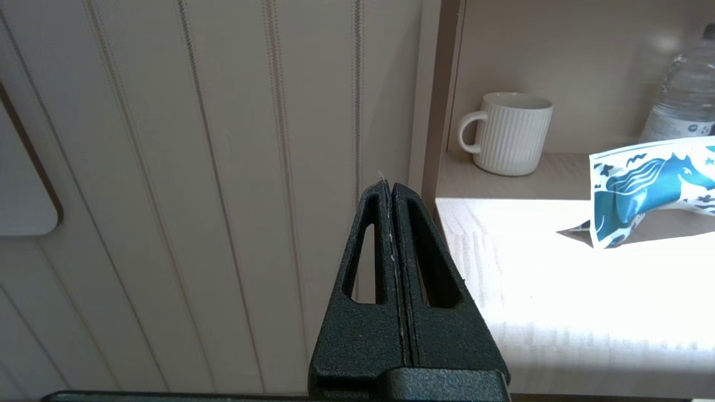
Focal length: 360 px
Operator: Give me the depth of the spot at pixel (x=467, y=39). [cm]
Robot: Depth: 46.1 centimetres.
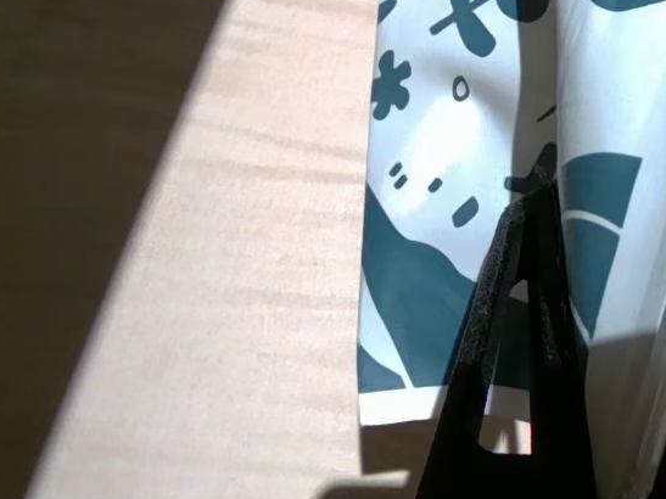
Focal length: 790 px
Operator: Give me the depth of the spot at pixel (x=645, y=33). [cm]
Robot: Depth: 8.2 centimetres.
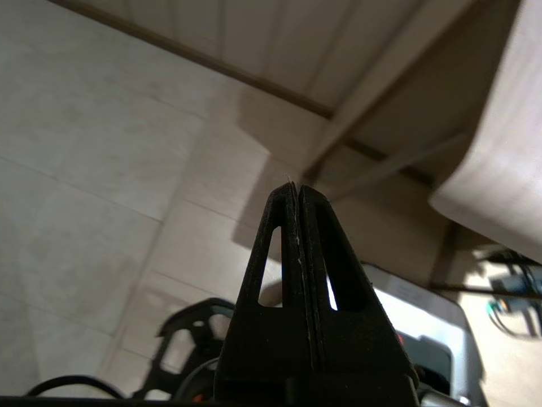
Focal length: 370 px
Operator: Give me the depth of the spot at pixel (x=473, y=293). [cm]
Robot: Depth: 96.0 centimetres.
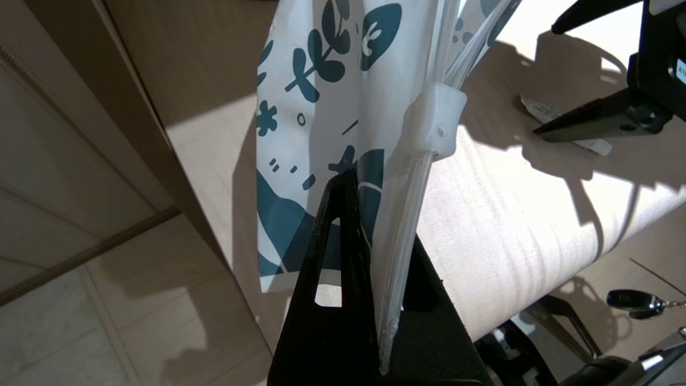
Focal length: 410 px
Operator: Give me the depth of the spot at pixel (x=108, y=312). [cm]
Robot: Depth: 97.6 centimetres.
